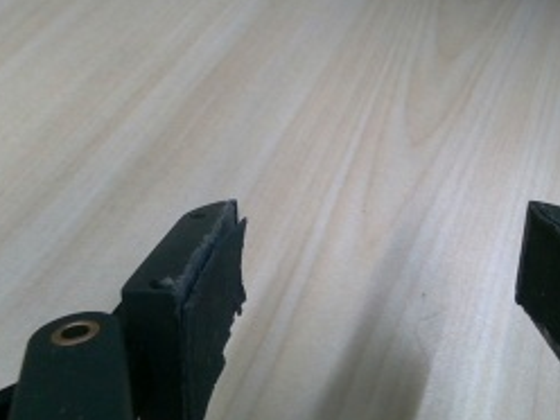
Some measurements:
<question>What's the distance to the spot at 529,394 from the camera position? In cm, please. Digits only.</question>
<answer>12.2</answer>
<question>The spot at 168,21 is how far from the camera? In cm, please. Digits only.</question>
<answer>16.6</answer>
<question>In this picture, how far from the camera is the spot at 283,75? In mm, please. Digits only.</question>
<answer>161</answer>
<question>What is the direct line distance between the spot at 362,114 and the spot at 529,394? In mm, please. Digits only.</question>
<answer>96</answer>
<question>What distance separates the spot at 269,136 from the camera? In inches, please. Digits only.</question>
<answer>5.9</answer>
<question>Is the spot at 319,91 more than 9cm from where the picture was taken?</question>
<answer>yes</answer>
